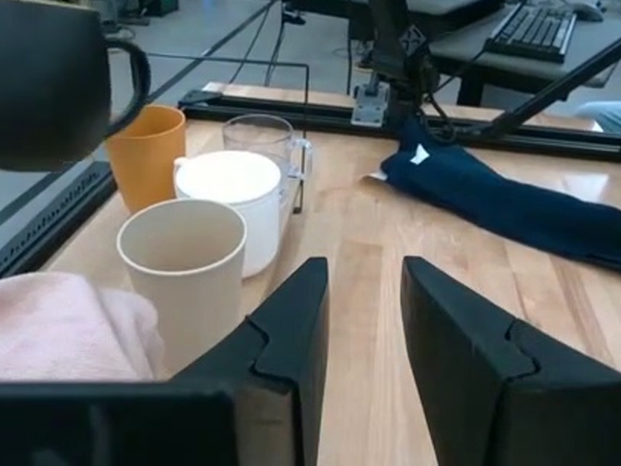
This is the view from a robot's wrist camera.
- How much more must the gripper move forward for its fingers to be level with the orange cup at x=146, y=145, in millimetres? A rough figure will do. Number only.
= 338
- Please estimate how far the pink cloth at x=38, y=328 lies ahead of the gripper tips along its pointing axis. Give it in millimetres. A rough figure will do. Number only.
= 63
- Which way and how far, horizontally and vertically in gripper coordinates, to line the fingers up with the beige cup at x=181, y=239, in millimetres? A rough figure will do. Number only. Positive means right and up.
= (-111, -95)
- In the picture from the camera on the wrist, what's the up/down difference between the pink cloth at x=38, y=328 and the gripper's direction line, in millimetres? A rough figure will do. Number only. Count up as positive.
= -57
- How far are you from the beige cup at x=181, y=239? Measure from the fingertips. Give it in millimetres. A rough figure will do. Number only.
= 269
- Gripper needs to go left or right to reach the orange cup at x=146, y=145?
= left
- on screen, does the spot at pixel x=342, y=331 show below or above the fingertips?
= below
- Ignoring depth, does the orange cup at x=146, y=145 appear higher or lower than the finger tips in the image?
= higher
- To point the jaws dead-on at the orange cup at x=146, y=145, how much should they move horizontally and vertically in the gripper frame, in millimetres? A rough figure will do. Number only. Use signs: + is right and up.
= (-170, -53)
